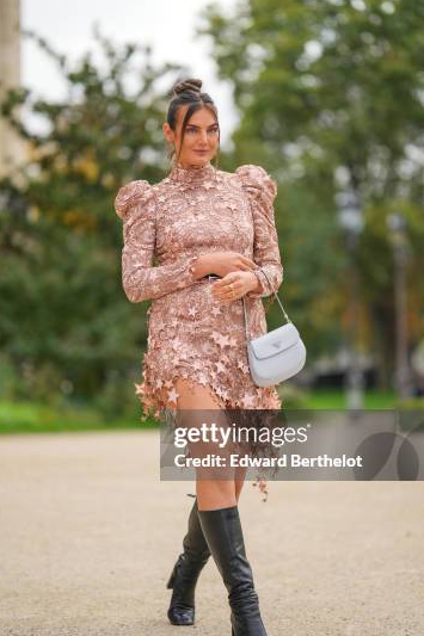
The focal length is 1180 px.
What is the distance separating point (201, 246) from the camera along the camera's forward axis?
172 inches

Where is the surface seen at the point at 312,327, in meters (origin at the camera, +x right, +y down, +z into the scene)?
(2.56, 0.24, 30.10)

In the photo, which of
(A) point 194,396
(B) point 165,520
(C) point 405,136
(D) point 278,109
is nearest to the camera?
(A) point 194,396

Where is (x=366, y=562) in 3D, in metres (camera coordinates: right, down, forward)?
(0.81, 1.29, 6.22)

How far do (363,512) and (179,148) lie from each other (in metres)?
4.69

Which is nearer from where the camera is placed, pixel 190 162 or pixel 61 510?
pixel 190 162

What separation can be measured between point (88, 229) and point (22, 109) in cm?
310

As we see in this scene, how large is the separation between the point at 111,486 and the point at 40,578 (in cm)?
449

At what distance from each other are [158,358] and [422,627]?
1.50 metres

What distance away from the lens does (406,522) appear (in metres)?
7.89

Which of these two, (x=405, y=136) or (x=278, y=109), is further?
(x=405, y=136)

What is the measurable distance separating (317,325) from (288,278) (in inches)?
67.3

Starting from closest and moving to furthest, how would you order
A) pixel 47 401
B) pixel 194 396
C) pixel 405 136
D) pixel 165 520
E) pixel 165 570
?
pixel 194 396, pixel 165 570, pixel 165 520, pixel 47 401, pixel 405 136

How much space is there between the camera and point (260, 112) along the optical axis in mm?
27456

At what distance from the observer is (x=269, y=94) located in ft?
86.0

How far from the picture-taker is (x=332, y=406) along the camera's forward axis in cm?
3526

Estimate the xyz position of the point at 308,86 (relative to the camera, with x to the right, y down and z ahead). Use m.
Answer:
(2.05, -4.92, 25.08)

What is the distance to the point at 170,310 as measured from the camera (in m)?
4.35

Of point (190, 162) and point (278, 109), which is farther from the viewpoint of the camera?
point (278, 109)

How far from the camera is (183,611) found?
4.73m

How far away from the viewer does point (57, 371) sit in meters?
20.0

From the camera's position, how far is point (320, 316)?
43799 mm

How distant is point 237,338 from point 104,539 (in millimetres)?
3102
